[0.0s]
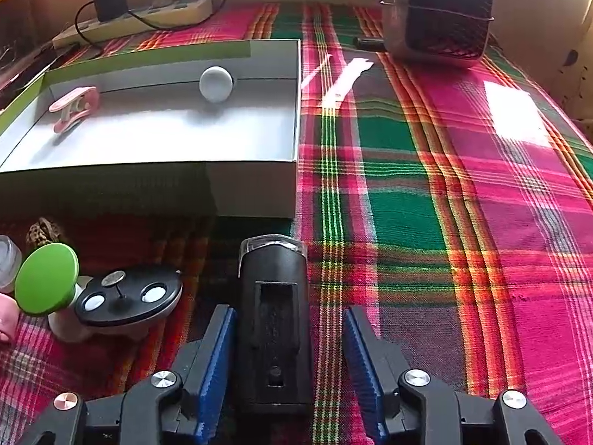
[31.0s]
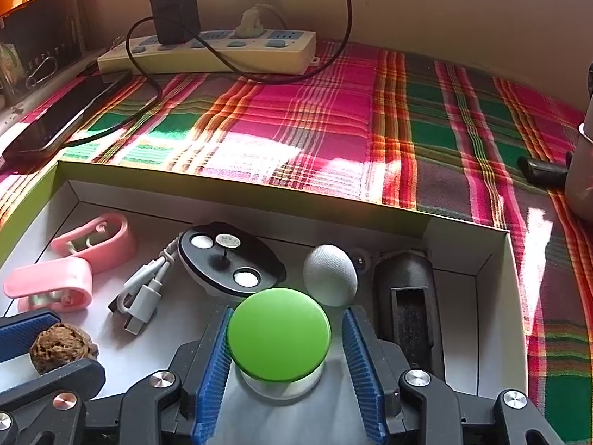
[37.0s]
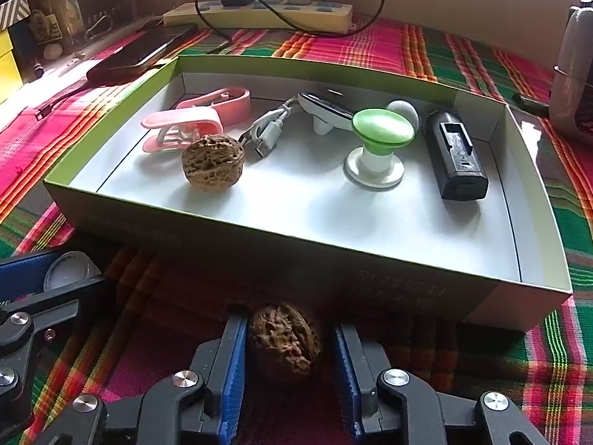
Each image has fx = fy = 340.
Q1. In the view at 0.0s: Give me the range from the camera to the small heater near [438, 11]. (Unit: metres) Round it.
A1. 0.23 m.

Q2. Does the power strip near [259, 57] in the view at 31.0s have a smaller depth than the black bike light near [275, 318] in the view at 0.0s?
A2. Nope.

